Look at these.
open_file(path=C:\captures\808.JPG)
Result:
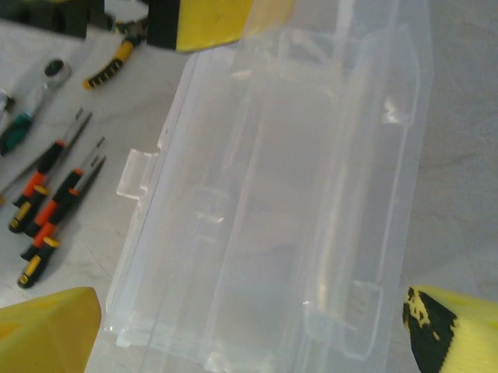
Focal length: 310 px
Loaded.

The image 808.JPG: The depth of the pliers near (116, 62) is forty centimetres.
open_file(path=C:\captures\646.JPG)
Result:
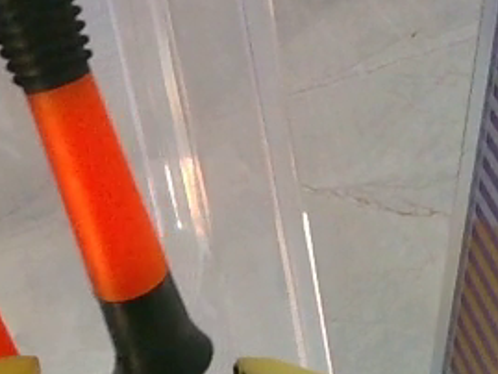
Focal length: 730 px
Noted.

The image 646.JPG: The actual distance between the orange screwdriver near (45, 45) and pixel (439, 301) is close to twenty-eight centimetres.
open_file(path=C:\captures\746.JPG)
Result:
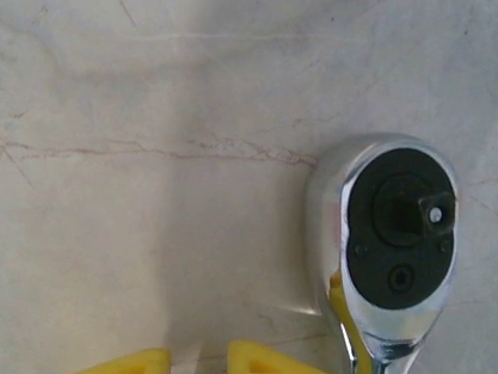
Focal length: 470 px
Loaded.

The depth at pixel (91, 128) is nine centimetres.
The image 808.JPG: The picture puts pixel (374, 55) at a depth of thirty-five centimetres.
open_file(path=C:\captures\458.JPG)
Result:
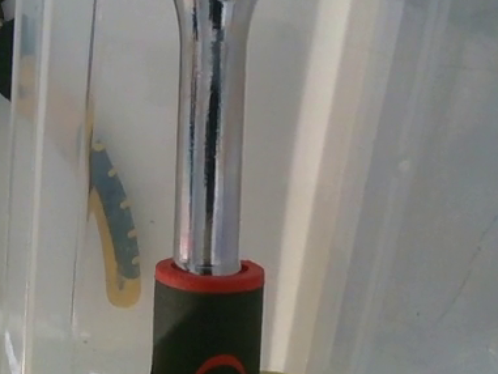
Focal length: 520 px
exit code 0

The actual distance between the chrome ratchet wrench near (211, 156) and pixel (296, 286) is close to eleven centimetres.
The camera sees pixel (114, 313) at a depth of eighteen centimetres.
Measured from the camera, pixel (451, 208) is eighteen centimetres away.
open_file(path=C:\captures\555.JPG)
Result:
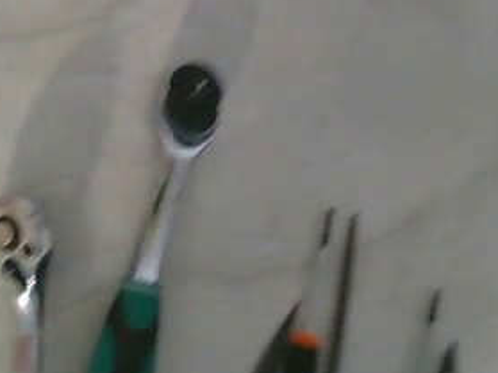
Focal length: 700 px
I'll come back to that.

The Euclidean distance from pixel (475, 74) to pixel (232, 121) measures twelve centimetres.
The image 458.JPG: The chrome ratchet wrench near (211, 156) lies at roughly eight centimetres from the camera.
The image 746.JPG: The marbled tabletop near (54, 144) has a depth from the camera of nine centimetres.
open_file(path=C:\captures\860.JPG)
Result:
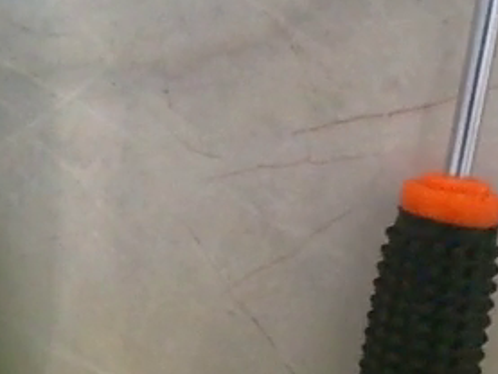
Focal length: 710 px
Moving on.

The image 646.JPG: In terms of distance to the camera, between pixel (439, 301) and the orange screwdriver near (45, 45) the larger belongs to pixel (439, 301).
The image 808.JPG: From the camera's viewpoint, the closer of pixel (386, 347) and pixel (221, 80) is pixel (386, 347).
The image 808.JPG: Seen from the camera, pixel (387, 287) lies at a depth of twenty-nine centimetres.
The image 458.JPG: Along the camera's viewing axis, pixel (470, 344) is nineteen centimetres out.
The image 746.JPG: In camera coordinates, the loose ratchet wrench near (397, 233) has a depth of nine centimetres.
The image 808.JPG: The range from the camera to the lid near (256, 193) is thirty-three centimetres.
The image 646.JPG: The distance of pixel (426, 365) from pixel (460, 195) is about eight centimetres.
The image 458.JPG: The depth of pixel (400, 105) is seventeen centimetres.
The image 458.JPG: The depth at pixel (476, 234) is eighteen centimetres.
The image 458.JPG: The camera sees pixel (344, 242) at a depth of eighteen centimetres.
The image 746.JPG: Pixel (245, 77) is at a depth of nine centimetres.
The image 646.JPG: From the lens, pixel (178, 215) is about twenty-five centimetres away.
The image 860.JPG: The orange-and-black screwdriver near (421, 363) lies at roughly seven centimetres from the camera.
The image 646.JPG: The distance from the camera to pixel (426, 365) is thirty-four centimetres.
